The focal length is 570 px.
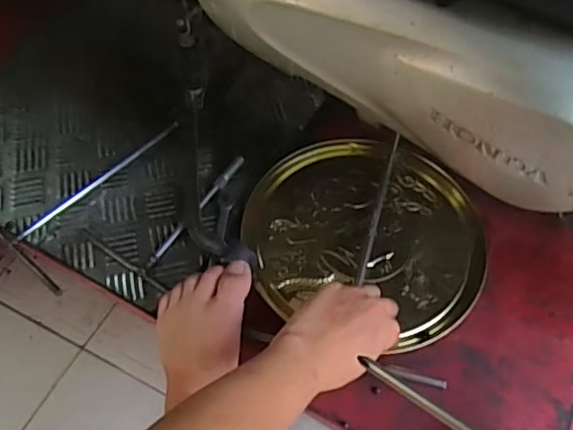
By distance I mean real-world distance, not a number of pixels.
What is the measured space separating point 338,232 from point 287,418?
28.9 centimetres

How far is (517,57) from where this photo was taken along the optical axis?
0.341 m

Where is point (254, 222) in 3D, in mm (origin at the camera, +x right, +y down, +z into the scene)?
(-35, 8, 639)

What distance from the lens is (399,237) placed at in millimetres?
635

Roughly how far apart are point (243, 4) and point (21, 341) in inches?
27.81

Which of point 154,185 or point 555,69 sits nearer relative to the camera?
point 555,69

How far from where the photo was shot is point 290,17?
1.314 ft

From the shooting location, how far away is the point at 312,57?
0.418 meters

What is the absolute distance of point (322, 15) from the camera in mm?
383

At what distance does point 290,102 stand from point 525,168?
420mm

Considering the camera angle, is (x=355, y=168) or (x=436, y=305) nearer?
(x=436, y=305)

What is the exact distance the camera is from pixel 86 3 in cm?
74.3

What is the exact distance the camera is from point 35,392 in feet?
2.819

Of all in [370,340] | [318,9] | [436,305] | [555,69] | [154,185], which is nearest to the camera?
[555,69]

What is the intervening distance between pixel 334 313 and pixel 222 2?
0.263m

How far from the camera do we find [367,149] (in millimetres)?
698

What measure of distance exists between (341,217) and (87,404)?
499mm

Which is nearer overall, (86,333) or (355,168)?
(355,168)

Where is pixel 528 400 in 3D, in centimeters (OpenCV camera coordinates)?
(23.1, 17.7, 54.6)

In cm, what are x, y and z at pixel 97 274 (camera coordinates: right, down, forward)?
(-19.8, 6.2, 59.9)

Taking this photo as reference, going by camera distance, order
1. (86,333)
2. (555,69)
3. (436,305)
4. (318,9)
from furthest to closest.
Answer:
(86,333)
(436,305)
(318,9)
(555,69)

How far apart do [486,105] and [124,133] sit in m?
0.489

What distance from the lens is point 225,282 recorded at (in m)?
0.529
